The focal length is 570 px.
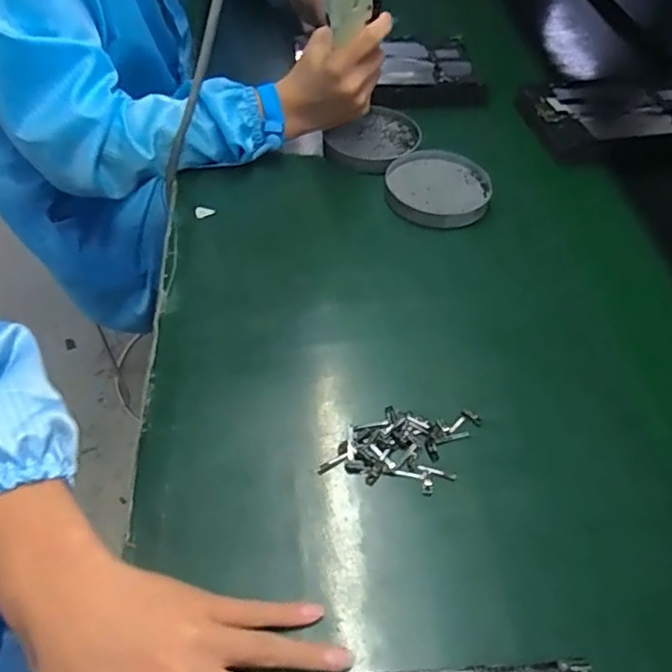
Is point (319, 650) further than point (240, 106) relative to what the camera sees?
No

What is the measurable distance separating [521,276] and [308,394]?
236 millimetres

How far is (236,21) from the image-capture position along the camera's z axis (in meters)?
0.99

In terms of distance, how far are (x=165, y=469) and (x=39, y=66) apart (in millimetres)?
406

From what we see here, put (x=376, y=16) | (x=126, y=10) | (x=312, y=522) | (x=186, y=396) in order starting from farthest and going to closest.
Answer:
(x=126, y=10)
(x=376, y=16)
(x=186, y=396)
(x=312, y=522)

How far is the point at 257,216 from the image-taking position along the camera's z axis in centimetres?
61.3

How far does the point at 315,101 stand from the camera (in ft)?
2.04

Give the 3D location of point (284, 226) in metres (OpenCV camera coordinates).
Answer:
(-0.053, -0.113, 0.603)

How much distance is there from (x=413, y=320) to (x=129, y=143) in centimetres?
34.5

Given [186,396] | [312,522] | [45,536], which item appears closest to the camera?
[45,536]

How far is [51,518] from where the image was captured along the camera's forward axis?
317 millimetres

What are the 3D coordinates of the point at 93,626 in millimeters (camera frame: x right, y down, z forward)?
(-123, 148, 291)

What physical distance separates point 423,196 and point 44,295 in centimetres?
123.7

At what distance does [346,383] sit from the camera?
45.3cm

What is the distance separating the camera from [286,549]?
35.5 centimetres

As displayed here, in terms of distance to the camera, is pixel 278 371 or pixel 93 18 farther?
pixel 93 18

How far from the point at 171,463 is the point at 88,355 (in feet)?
3.75

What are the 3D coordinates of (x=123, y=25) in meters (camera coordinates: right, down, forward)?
(-0.231, -0.339, 0.656)

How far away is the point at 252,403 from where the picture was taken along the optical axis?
1.453 feet

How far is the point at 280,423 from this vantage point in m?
0.43

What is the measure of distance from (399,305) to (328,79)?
0.26 meters

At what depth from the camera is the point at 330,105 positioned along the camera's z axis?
2.037 ft

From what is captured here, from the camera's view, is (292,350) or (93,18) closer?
(292,350)
